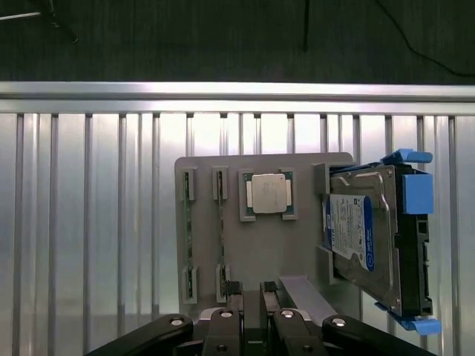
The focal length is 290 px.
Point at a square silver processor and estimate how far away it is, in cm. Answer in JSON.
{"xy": [269, 187], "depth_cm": 32.4}
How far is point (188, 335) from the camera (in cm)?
9.8
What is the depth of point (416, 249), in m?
0.192
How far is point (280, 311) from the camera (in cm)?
11.0
